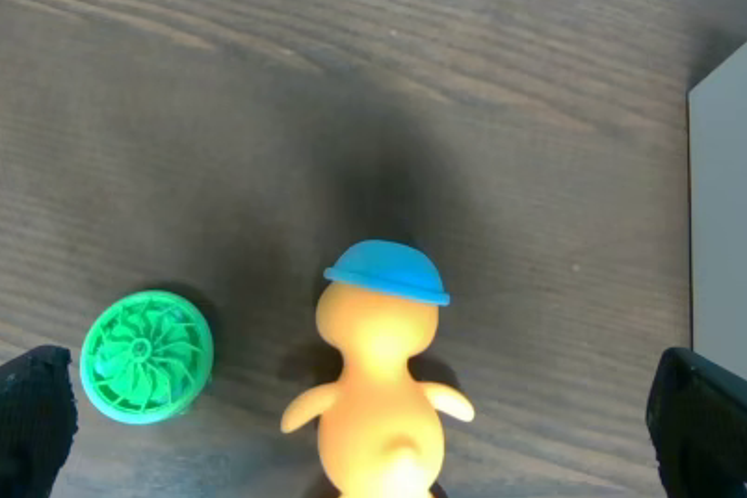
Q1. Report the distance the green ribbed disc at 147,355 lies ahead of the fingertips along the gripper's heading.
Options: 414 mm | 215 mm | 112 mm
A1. 112 mm

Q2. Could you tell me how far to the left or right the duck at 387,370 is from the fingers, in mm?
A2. 14 mm to the right

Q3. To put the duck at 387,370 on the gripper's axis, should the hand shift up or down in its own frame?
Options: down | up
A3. down

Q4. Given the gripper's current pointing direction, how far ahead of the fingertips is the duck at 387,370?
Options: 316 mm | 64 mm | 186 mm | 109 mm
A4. 109 mm

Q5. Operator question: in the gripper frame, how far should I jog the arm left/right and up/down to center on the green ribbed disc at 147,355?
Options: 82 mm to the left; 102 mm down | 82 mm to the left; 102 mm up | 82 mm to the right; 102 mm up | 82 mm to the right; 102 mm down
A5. 82 mm to the left; 102 mm down

